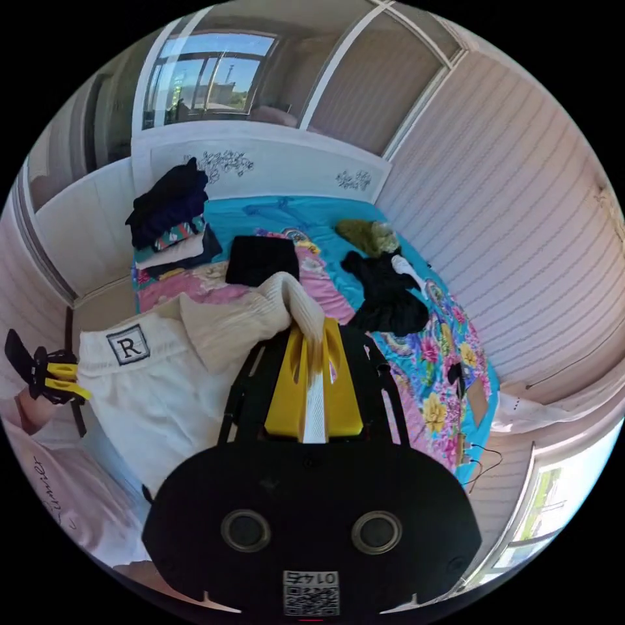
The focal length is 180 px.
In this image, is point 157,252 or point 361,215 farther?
point 361,215

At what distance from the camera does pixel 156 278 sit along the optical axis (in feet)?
2.00

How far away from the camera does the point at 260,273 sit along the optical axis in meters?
0.74

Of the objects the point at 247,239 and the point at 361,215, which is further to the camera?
the point at 361,215

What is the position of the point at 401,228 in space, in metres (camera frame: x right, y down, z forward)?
(0.889, -0.891, 1.554)

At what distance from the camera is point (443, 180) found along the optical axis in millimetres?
1017

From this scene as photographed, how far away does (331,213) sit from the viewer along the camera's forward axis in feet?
4.08

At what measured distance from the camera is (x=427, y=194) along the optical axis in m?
1.20

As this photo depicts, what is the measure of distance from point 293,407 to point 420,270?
1613mm

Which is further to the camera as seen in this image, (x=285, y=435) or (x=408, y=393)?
(x=408, y=393)

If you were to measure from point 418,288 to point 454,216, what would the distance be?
80.5 centimetres

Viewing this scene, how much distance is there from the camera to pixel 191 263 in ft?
2.25

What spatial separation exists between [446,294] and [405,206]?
90.4 centimetres

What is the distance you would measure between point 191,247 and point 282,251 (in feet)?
1.37

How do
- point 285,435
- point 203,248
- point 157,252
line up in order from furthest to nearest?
point 203,248
point 157,252
point 285,435

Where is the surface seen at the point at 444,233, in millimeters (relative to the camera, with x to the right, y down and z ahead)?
(1168, -749, 1244)

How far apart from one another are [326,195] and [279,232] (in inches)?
26.52

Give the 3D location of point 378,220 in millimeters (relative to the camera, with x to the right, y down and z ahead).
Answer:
(619, -907, 1478)

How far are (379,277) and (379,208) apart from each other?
1.15 metres

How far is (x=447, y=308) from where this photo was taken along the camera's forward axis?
47.28 inches

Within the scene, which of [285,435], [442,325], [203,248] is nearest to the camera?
[285,435]

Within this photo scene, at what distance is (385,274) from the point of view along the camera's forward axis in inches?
41.18

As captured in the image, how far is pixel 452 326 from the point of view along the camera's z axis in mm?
1119
